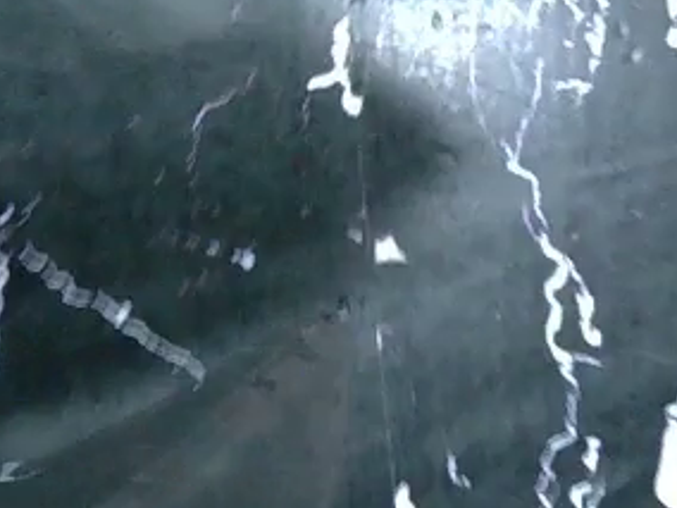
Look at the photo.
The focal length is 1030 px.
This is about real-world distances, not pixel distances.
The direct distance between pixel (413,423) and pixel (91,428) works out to 0.059 metres.
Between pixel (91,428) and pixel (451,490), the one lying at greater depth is pixel (451,490).
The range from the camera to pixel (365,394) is 0.201 metres.
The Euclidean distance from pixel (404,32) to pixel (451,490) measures 0.096 metres.
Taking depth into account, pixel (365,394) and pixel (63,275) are 0.059 metres apart.
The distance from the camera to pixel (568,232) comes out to 0.201 metres.
